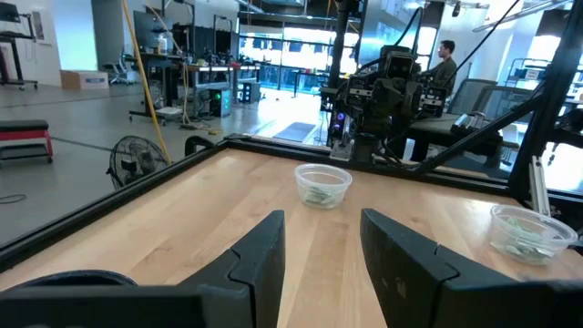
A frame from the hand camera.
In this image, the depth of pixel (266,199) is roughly 0.54 meters.
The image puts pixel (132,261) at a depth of 0.34 meters.
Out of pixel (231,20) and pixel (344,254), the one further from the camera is pixel (231,20).
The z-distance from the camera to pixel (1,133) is 2.41 meters.
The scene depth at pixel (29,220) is 1.80 meters.
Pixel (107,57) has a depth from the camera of 5.10 meters.
